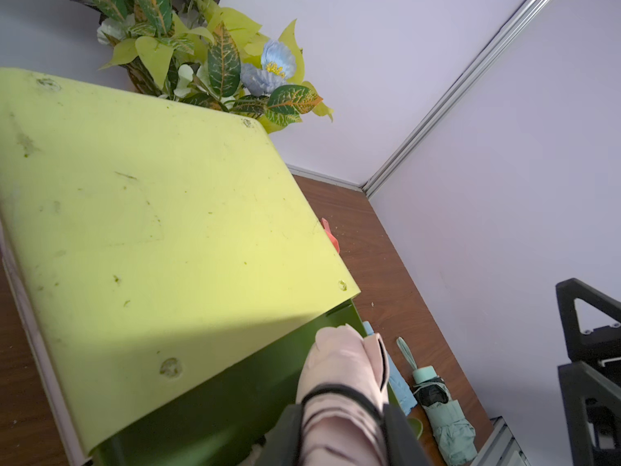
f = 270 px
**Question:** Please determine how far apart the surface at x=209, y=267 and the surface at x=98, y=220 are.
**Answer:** 0.057 m.

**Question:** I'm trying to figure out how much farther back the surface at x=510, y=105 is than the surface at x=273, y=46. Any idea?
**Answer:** 0.286 m.

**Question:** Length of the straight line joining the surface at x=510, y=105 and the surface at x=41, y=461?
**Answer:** 0.919 m.

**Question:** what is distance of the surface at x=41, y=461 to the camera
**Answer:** 0.238 m.

